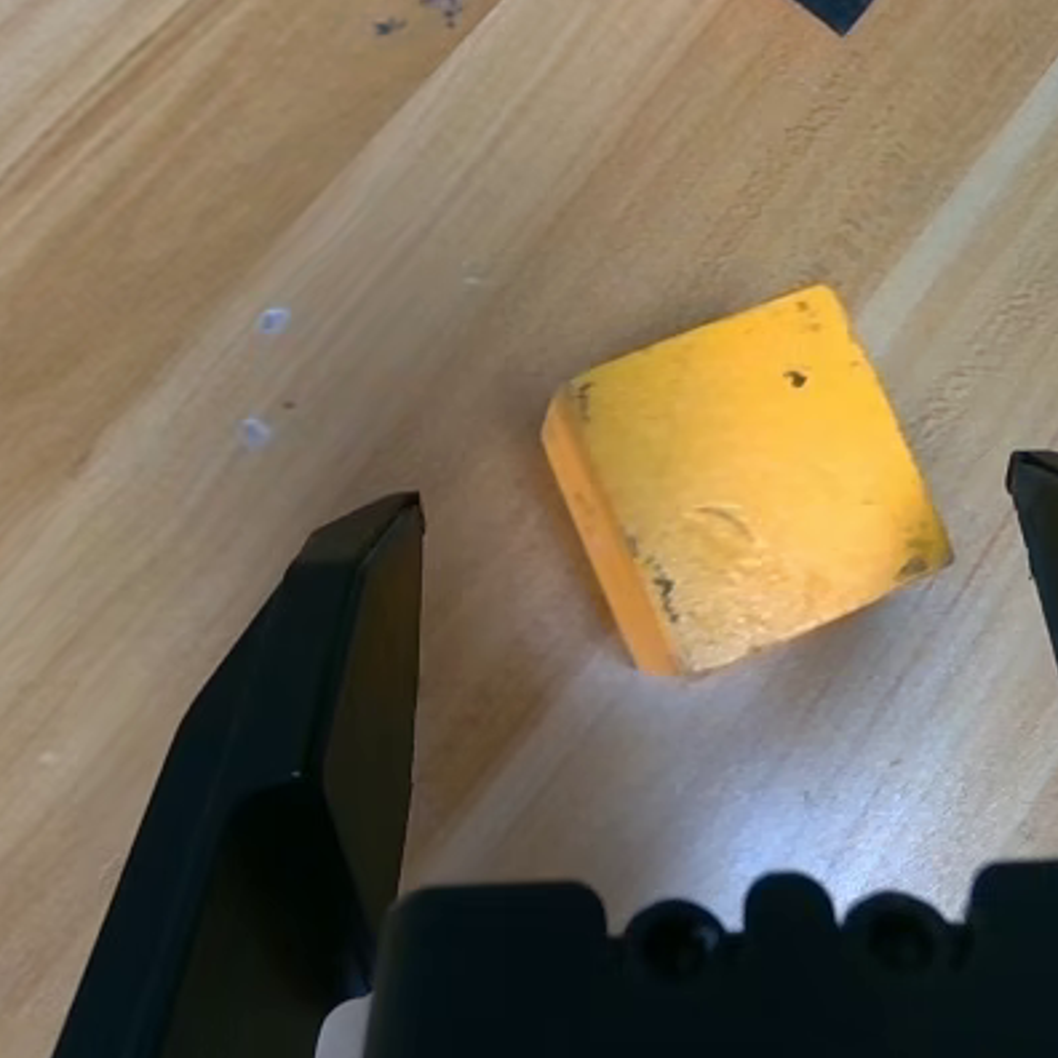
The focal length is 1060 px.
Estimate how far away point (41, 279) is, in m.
0.16
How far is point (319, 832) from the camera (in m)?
0.08
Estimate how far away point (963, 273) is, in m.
0.18
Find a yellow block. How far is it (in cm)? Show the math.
Position in the image: (741, 482)
Endpoints: (681, 338), (804, 631)
Apparent span = √((804 - 681)² + (631 - 338)²) = 318 px
Real span ≈ 3.9 cm
Depth = focal length · real span / apparent span = 1060 · 3.9 / 318 = 13.0 cm
